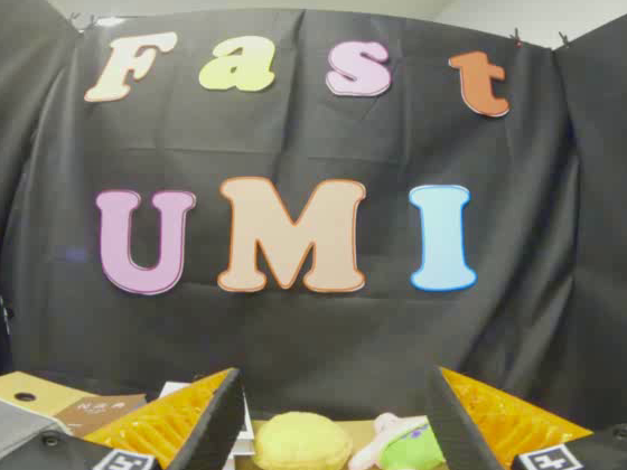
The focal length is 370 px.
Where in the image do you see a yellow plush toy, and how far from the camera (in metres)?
(301,445), 0.478 metres

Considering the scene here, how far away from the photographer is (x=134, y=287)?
0.94 metres

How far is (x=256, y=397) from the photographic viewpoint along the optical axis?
2.889ft

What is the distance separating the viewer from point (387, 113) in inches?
39.64

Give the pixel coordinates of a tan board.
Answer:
[26, 393]

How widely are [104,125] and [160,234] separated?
1.620ft

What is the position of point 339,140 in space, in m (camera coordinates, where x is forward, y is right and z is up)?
(0.997, 0.071, 0.304)

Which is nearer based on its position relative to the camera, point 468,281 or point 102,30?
point 468,281

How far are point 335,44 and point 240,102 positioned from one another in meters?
0.39

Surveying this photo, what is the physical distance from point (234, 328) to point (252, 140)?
1.937 feet

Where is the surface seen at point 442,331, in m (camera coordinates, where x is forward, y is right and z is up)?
(0.877, 0.330, -0.289)

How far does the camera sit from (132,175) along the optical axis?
39.25 inches

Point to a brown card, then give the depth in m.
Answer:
(103, 409), 0.556 m

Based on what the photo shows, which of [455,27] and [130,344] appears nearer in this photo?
[130,344]

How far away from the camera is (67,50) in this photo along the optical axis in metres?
1.03

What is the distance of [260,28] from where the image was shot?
1.08 m

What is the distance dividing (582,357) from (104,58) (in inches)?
76.87

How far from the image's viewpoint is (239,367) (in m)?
0.90

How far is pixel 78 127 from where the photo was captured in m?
1.03
